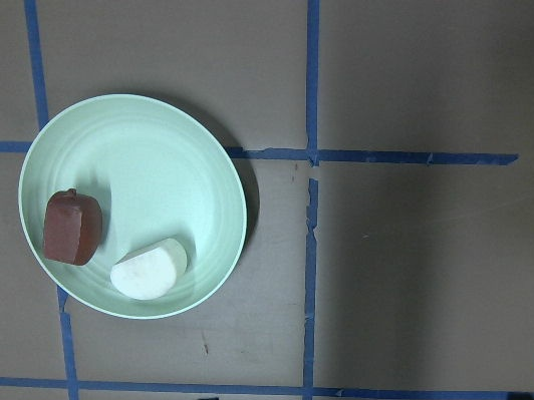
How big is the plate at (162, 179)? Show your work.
Actual span ≈ 19.8 cm
Edges: (42, 131), (223, 282)
Apparent span = √((223 - 42)² + (282 - 131)²) = 236 px
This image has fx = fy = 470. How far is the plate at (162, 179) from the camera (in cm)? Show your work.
Distance from the camera = focal length · actual span / apparent span = 470 · 19.8 / 236 = 39.4 cm
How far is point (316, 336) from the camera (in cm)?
46.3
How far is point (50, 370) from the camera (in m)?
0.473
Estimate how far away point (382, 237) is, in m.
0.438
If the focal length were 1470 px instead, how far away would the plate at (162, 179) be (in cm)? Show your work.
Distance from the camera = focal length · actual span / apparent span = 1470 · 19.8 / 236 = 123.3 cm
